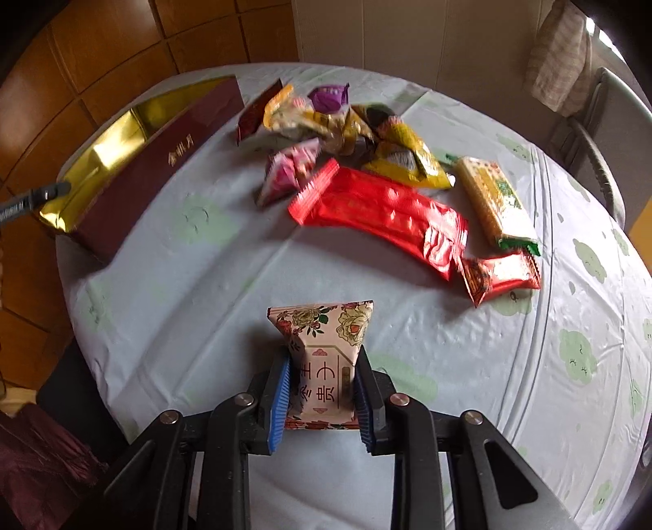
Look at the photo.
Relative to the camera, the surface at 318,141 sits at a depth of 16.5 cm.
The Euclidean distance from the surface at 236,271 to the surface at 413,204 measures 12.5 cm.
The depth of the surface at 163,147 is 18.0 cm.
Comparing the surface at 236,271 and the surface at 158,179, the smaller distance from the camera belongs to the surface at 236,271.
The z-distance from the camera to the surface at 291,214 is 15.0 cm.
